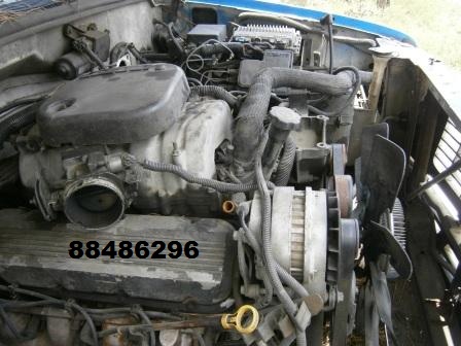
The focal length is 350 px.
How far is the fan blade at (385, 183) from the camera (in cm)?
68.5
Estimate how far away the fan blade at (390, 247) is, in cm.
63.7
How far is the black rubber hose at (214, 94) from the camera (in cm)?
78.7
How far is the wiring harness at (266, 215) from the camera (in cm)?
55.3
